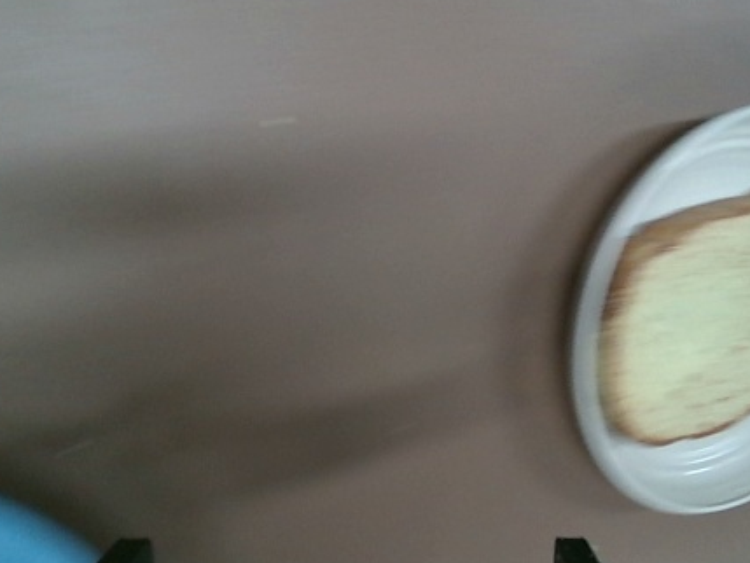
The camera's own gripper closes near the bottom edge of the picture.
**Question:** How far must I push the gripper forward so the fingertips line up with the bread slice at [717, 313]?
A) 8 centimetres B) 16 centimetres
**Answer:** B) 16 centimetres

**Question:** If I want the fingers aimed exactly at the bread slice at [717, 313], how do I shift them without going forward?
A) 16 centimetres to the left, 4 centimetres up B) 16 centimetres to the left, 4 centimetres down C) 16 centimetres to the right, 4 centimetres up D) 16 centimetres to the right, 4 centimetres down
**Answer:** C) 16 centimetres to the right, 4 centimetres up

